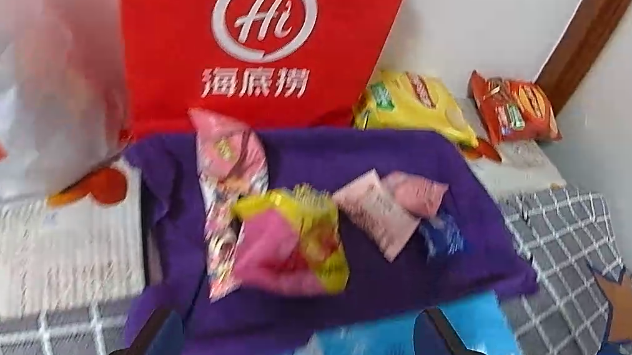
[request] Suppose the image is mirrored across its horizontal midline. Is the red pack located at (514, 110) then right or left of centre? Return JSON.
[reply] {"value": "right"}
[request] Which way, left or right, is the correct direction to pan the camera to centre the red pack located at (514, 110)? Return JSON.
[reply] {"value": "right"}
